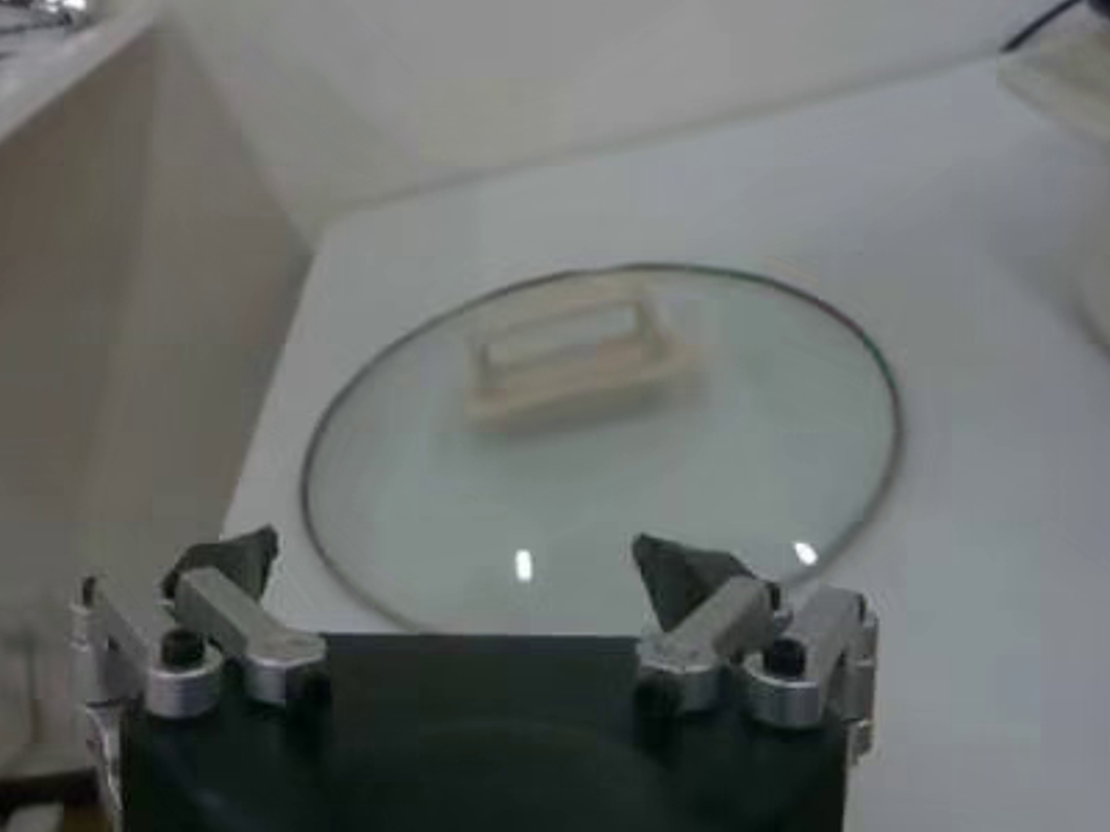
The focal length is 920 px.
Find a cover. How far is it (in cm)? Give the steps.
Location: (598, 450)
Opposite edges: (309, 449), (900, 449)
Span in pixels = 900 - 309 = 591 px
Real span ≈ 28.0 cm
Depth = focal length * real span / span in pixels = 920 * 28.0 / 591 = 43.6 cm
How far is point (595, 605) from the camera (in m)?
0.351
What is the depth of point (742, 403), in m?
0.427
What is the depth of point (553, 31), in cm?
69.2
